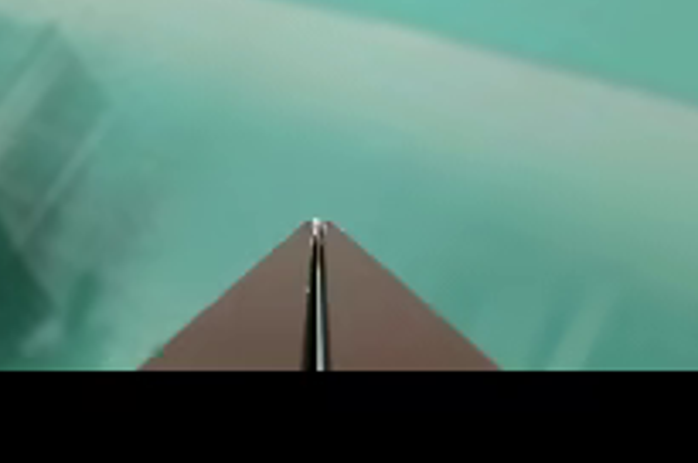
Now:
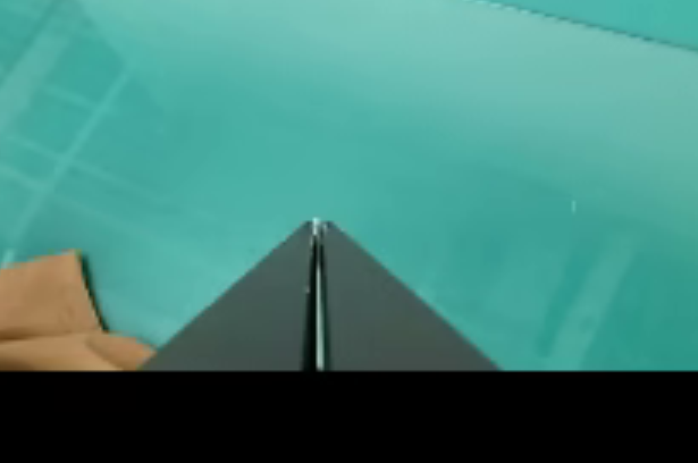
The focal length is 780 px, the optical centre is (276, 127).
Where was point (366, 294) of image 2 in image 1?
on the gripper
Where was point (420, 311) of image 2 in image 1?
on the gripper
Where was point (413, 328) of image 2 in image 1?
on the gripper
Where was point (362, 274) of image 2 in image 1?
on the gripper
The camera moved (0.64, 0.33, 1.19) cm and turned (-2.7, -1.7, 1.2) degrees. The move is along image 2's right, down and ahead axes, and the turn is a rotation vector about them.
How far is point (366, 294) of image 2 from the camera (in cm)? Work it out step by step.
Match in image 1: it moves with the camera, so can't triangulate
Estimated depth ≈ 12.9 cm
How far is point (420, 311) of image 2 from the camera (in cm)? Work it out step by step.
Match in image 1: it moves with the camera, so can't triangulate
Estimated depth ≈ 12.2 cm
